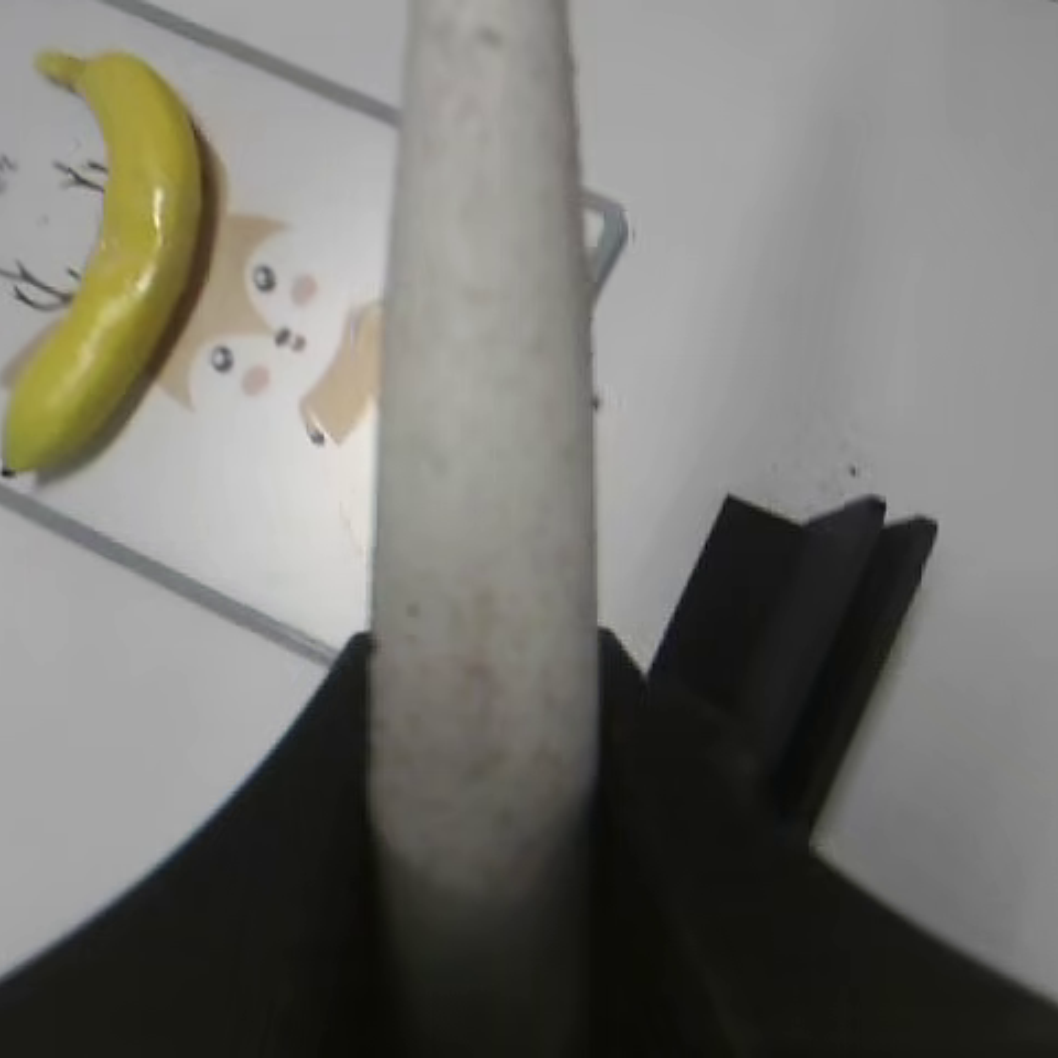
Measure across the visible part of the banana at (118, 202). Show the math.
True size ≈ 16.2 cm
Opposite edges: (96, 452), (132, 57)
Size in the image = sqrt((132 - 96)^2 + (452 - 57)^2) = 397 px
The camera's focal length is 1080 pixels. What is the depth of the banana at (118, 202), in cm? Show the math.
Depth = focal length * true size / size in the image = 1080 * 16.2 / 397 = 44.1 cm
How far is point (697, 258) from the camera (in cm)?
43.6
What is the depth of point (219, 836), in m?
0.079
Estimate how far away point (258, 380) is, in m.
0.446
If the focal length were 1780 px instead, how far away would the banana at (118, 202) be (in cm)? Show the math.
Depth = focal length * true size / size in the image = 1780 * 16.2 / 397 = 72.6 cm
